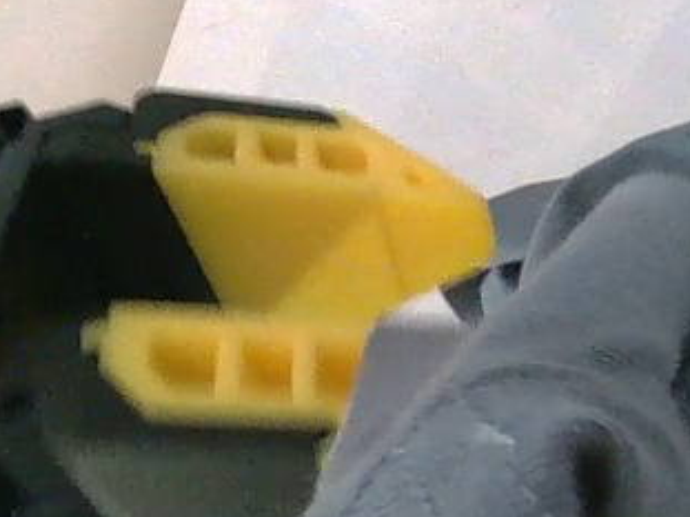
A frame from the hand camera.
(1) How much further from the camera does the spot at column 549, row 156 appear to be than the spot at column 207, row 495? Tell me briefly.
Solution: Approximately 26.0 cm.
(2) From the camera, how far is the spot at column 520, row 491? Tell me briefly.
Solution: Its depth is about 5.9 cm.
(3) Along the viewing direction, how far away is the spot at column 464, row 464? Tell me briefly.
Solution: I'd estimate 6.1 cm.
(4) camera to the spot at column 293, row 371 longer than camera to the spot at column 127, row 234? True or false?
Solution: false
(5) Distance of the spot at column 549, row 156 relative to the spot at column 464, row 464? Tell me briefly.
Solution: About 32.6 cm, straight-line.
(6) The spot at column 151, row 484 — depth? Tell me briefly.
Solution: Its depth is about 11.2 cm.
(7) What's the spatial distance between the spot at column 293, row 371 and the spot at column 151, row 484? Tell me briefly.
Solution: ~2.5 cm
